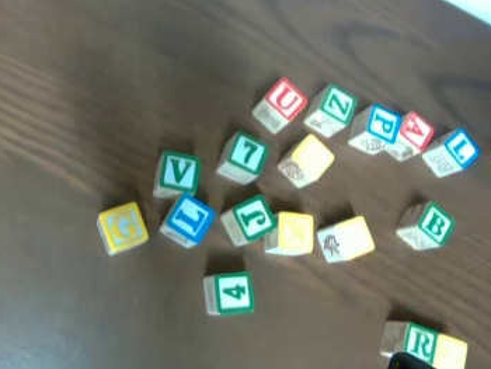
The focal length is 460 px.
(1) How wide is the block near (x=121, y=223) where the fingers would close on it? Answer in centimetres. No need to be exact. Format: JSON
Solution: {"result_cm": 3}
